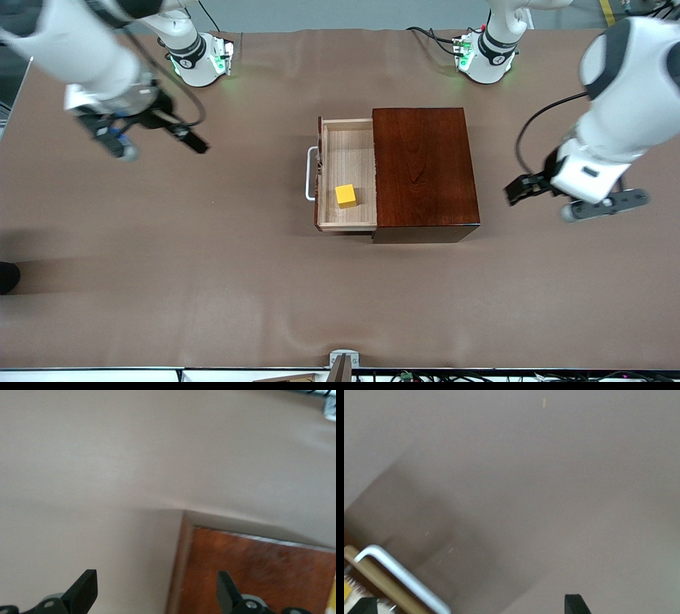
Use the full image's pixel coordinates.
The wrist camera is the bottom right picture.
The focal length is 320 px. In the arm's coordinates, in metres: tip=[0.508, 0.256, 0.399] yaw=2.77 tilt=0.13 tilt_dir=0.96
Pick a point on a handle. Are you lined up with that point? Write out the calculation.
Handle: at (410, 580)
Where the gripper would land: (491, 464)
Error right in the picture: about -0.117 m
Error up in the picture: about -0.148 m
Picture right, in the arm's axes = (cos(yaw), sin(yaw)) = (cos(2.77), sin(2.77)) = (-0.932, 0.363)
Picture up, in the arm's axes = (-sin(yaw), cos(yaw)) = (-0.363, -0.932)
Move = error right * picture right + error up * picture up = -0.117 * (-0.932, 0.363) + (-0.148) * (-0.363, -0.932) = (0.163, 0.095) m
Target = tip + move = (0.508, 0.256) + (0.163, 0.095) = (0.671, 0.351) m
Distance to move = sqrt(0.163^2 + 0.095^2) = 0.189 m
Lined up (within 0.02 m)? 0.189 >= 0.02, so no
